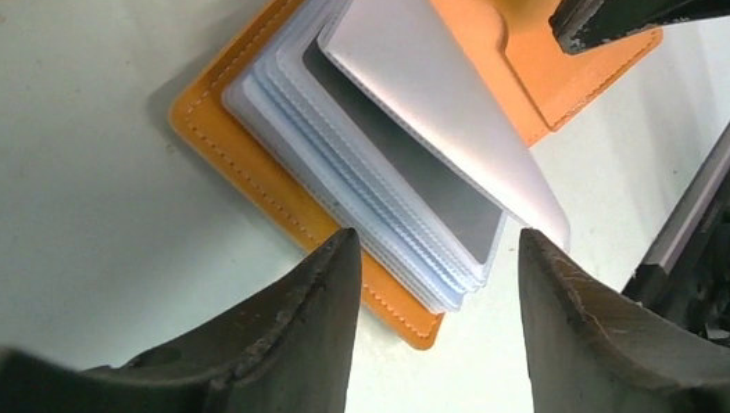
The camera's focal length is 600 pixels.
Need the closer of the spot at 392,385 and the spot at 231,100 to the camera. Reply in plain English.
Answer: The spot at 231,100 is the nearer one.
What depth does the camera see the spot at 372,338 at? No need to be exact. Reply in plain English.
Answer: That's 184 millimetres.
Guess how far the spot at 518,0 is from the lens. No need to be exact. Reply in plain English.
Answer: I'd say 191 millimetres.
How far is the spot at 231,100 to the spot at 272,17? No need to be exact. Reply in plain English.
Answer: Best guess: 29 millimetres.
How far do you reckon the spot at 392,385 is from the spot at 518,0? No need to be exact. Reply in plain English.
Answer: Straight line: 131 millimetres.
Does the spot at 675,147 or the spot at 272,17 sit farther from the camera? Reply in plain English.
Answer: The spot at 675,147 is farther.
